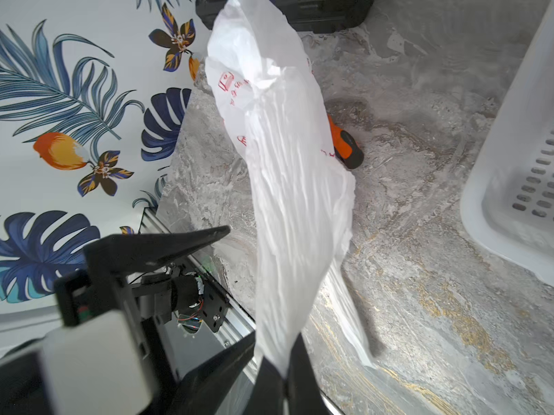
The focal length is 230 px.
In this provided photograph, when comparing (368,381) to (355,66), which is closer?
(368,381)

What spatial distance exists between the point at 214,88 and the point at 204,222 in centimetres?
38.8

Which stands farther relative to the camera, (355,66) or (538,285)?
(355,66)

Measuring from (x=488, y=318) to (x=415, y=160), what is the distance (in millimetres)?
187

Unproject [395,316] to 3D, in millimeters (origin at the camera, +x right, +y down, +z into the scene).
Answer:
(158, 135, 304)

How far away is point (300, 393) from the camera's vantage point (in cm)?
6.1

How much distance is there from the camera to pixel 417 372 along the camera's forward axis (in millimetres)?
287

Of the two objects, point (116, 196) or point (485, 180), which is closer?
point (485, 180)

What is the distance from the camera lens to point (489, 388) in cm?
24.8

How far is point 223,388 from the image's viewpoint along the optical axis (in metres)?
0.15

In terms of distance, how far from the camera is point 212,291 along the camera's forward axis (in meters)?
0.49

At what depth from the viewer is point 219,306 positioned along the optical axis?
1.578 ft

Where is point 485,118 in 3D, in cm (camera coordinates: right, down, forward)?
(24.5, -9.8, 26.0)

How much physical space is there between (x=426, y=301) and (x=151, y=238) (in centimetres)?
31.2

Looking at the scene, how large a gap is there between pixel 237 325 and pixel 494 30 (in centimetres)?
56.6

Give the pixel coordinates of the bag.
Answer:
(288,201)

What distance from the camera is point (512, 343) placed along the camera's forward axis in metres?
0.24

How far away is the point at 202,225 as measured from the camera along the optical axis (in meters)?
0.54
